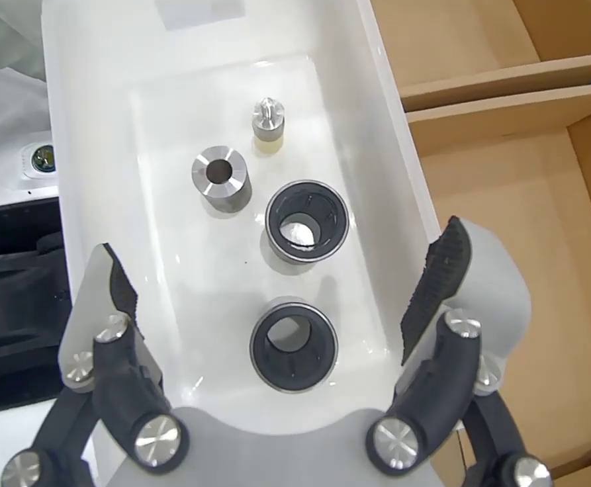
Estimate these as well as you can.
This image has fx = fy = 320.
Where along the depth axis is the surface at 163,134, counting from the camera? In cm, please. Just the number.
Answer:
26.6
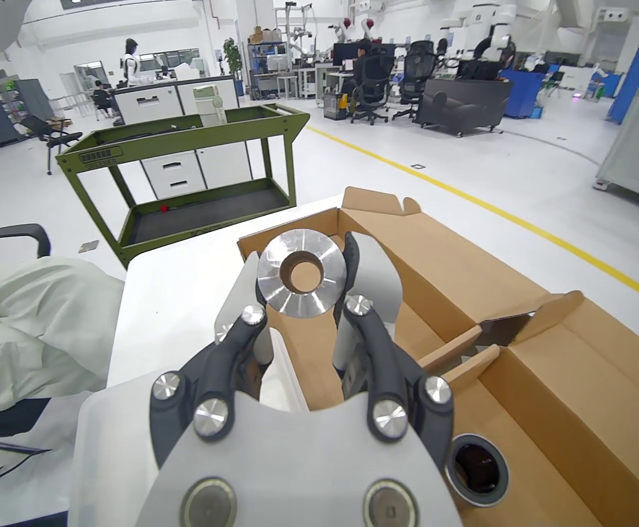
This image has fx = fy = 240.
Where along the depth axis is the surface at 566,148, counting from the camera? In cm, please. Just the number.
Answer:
276.4
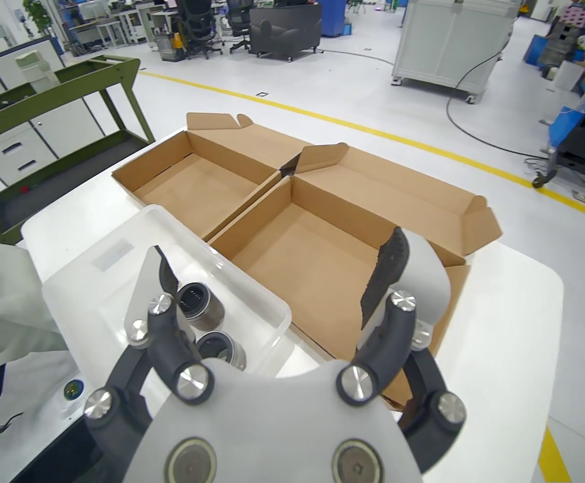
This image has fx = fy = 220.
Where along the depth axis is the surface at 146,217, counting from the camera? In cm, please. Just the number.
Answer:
36.1
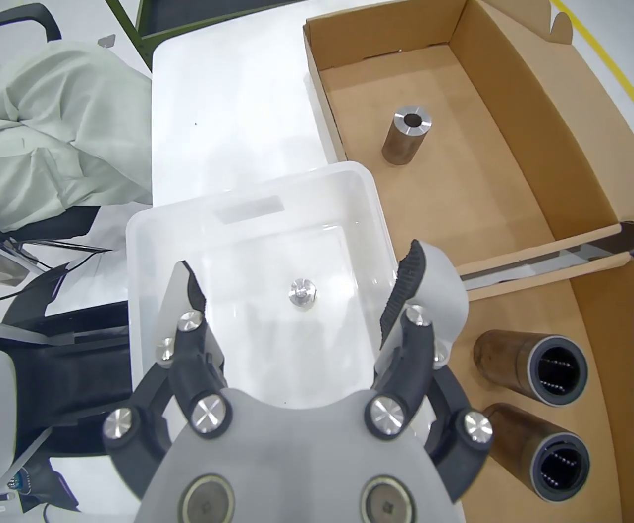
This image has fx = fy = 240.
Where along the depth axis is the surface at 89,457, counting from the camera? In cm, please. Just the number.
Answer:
43.8
